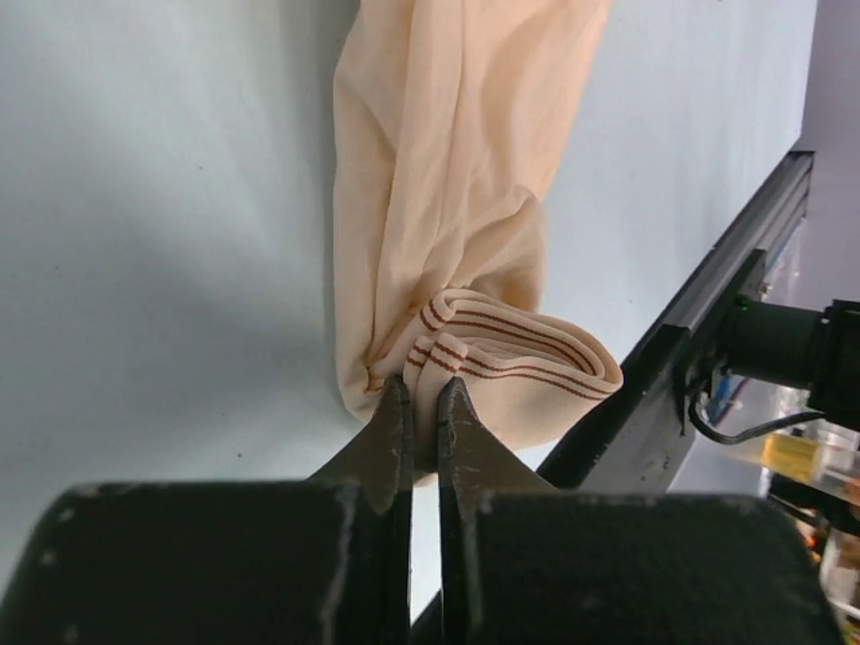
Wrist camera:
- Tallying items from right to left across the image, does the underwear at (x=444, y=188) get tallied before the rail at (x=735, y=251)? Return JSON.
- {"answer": "no"}
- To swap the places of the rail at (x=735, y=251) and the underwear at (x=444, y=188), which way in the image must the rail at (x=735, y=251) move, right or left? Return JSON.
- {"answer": "left"}
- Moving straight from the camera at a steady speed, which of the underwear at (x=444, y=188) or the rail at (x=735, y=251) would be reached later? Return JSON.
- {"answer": "the rail"}
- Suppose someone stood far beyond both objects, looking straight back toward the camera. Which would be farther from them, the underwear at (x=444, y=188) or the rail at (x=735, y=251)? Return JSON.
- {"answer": "the underwear"}
